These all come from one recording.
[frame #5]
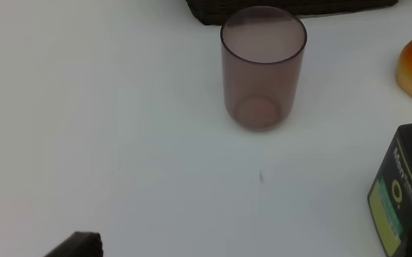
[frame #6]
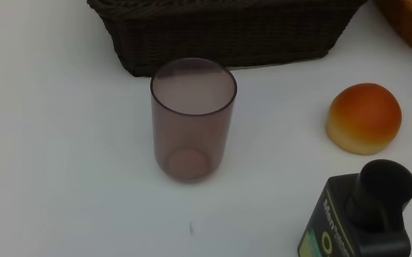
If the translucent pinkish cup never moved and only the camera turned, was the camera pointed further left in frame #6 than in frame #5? No
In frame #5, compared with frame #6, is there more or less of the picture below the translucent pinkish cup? More
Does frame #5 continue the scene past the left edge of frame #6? Yes
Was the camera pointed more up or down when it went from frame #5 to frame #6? Up
